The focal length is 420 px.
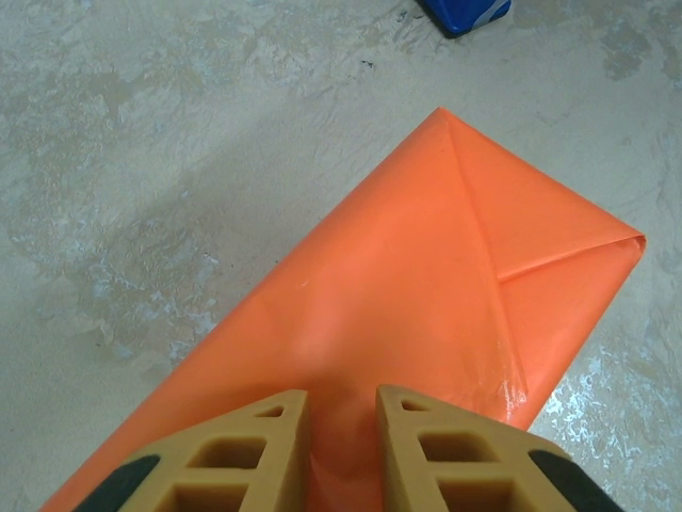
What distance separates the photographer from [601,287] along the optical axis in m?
0.107

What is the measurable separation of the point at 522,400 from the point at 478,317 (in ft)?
0.069

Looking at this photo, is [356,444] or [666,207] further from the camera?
[666,207]

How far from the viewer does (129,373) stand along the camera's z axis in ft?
0.750

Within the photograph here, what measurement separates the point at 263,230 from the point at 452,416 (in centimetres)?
20.2

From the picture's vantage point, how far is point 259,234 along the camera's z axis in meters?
0.260

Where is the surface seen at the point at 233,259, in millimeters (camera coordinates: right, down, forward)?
(-63, 4, 253)

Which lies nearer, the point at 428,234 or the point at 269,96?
the point at 428,234

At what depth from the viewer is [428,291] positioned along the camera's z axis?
0.099 m

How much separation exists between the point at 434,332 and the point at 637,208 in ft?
0.929

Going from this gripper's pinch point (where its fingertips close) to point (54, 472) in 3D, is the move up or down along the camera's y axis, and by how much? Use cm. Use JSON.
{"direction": "down", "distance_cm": 7.8}

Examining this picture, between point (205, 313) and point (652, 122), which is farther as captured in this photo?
point (652, 122)

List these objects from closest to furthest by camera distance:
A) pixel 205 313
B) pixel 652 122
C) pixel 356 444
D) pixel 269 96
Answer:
1. pixel 356 444
2. pixel 205 313
3. pixel 269 96
4. pixel 652 122

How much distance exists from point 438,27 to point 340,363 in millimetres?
316

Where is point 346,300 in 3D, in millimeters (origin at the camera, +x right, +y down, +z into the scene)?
(2, 11, 97)

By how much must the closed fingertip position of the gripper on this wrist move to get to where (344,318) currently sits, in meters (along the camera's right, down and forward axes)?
(0.001, -0.019, 0.002)

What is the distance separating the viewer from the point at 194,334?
0.782 feet

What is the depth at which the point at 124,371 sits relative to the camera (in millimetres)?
229

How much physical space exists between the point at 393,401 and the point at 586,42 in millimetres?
378

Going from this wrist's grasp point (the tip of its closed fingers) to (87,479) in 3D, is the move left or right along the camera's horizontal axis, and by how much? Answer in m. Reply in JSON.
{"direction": "left", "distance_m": 0.053}

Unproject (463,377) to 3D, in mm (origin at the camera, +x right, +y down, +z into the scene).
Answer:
(29, 28, 94)

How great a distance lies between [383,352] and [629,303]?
0.258m

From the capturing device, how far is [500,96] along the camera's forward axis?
0.311 m

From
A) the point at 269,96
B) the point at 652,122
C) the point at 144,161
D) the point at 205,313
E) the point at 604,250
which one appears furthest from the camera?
the point at 652,122

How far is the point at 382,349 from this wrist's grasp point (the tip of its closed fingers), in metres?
0.016

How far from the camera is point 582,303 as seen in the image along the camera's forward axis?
0.346ft

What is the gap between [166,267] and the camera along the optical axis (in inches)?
9.75
